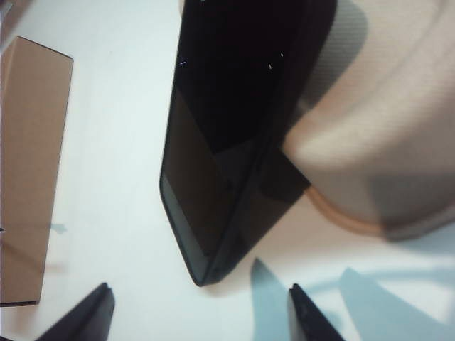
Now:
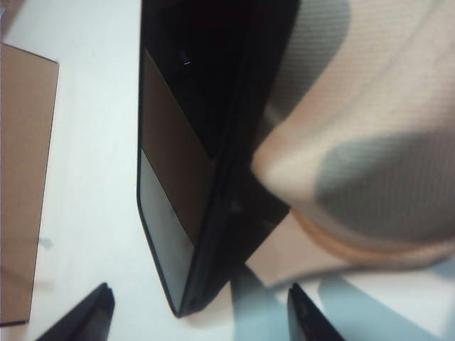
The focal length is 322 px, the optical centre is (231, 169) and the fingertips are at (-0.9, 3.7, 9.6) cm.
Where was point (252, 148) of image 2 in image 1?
[285, 131]
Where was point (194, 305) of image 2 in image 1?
[217, 273]
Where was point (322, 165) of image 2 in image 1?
[345, 142]
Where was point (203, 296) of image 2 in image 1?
[225, 265]
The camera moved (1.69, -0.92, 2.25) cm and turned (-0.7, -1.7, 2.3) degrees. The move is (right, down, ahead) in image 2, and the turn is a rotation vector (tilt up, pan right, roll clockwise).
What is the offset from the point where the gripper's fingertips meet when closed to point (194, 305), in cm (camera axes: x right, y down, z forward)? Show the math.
Same point in image 1: (217, 273)
Lens distortion: small
Without the rotation = (217, 273) rotated by (0.7, 1.7, -2.3) degrees = (231, 269)
Parallax in x = 231 - 194 = 37 px
Pixels from centre = 231 - 231 = 0 px
Depth = (focal length · move right - pixels from centre · move ahead) / parallax = (322 · 1.69 - 0 · 2.25) / 37 = (544.18 - 0) / 37 = 544.18 / 37 = 14.7 cm
Right of the camera = (x - centre x) · depth / focal length = (194 - 231) · 14.7 / 322 = -1.7 cm
Down from the camera = (y - centre y) · depth / focal length = (305 - 169) · 14.7 / 322 = 6.2 cm
From the fingertips = (right, down, depth) - fingertips = (-1.7, 6.2, 14.7) - (-0.9, 3.7, 9.6) = (-0.8, 2.5, 5.1) cm
Would the fingertips close on that exact spot? no
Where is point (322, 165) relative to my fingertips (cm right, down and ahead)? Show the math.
Same point in image 1: (345, 142)
Lens distortion: small
Without the rotation = (345, 142) rotated by (0.7, 1.7, -2.3) degrees = (355, 133)
Parallax in x = 355 - 322 = 33 px
Pixels from centre = 355 - 231 = 124 px
Depth = (focal length · move right - pixels from centre · move ahead) / parallax = (322 · 1.69 - 124 · 2.25) / 33 = (544.18 - 279) / 33 = 265.18 / 33 = 8.0 cm
Right of the camera = (x - centre x) · depth / focal length = (322 - 231) · 8.0 / 322 = 2.3 cm
Down from the camera = (y - centre y) · depth / focal length = (165 - 169) · 8.0 / 322 = -0.1 cm
From the fingertips = (right, down, depth) - fingertips = (2.3, -0.1, 8.0) - (-0.9, 3.7, 9.6) = (3.2, -3.8, -1.6) cm
Would the fingertips close on that exact spot? no
